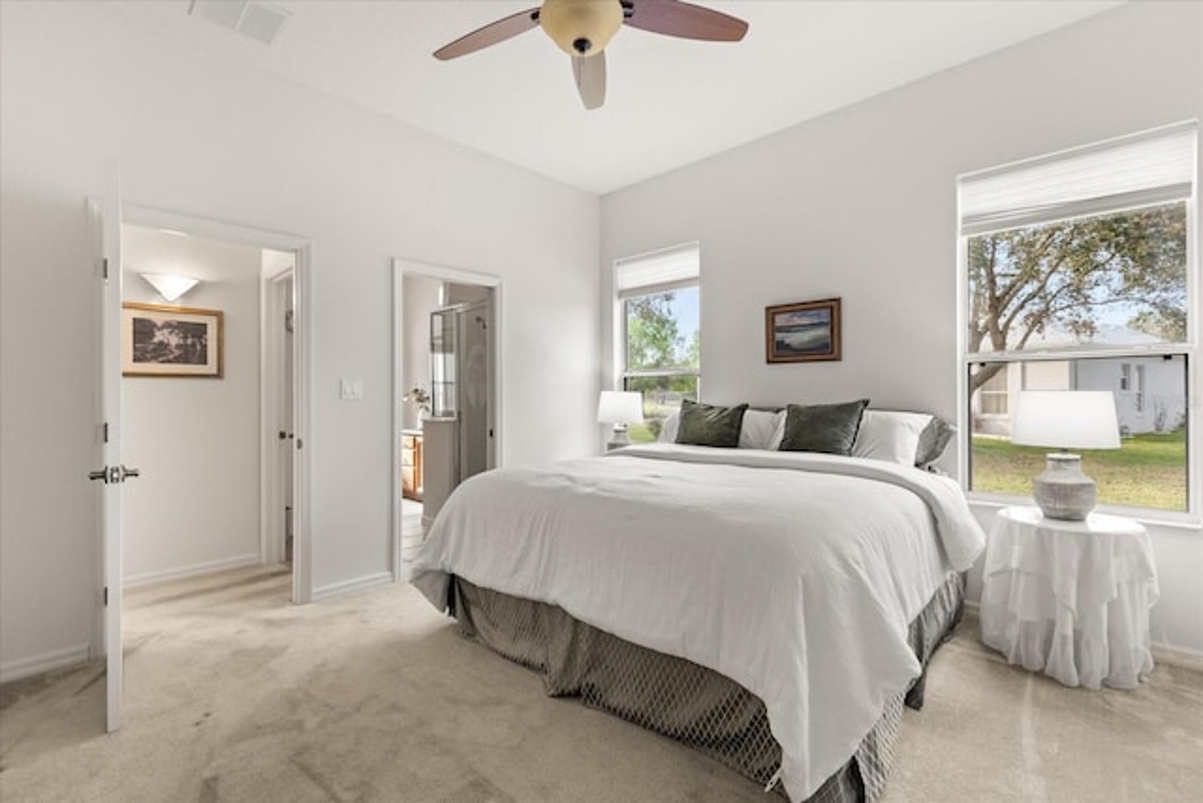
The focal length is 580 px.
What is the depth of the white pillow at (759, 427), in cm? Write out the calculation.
Edge pixels: (741, 429), (783, 429)
Physical size ~ 26.3 cm
Apparent size = 783 - 741 = 42 px
Distance = focal length * physical size / apparent size = 580 * 26.3 / 42 = 363.2 cm
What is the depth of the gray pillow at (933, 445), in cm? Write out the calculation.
Edge pixels: (946, 420), (917, 466)
Physical size ~ 29.7 cm
Apparent size = sqrt((946 - 917)**2 + (466 - 420)**2) = 54 px
Distance = focal length * physical size / apparent size = 580 * 29.7 / 54 = 319.0 cm
